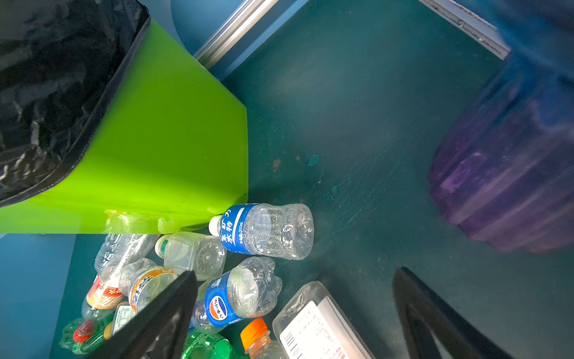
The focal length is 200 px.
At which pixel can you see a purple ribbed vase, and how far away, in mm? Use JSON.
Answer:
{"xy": [503, 173], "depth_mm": 97}

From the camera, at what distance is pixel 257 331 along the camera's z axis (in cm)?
23.6

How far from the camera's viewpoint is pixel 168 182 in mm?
234

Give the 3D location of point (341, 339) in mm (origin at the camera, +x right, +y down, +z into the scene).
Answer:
(49, 151, 187)

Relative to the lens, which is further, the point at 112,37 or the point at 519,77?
the point at 112,37

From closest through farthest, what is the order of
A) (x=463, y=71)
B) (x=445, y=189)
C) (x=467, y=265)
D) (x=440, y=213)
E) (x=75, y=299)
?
1. (x=445, y=189)
2. (x=467, y=265)
3. (x=440, y=213)
4. (x=463, y=71)
5. (x=75, y=299)

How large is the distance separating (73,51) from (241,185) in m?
0.23

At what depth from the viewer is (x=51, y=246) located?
0.67 m

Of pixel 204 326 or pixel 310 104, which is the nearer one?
pixel 204 326

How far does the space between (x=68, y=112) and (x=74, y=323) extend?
52.8cm

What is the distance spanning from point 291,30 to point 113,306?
0.64m

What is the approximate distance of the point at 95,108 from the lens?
18.0 cm

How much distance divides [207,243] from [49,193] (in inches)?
7.10

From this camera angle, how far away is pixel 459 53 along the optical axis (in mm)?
245

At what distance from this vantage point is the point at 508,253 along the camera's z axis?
17.6 centimetres

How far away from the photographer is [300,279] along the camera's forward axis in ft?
0.86

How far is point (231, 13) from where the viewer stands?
16.09 inches

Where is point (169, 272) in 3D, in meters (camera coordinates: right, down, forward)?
(-0.186, 0.157, 0.313)
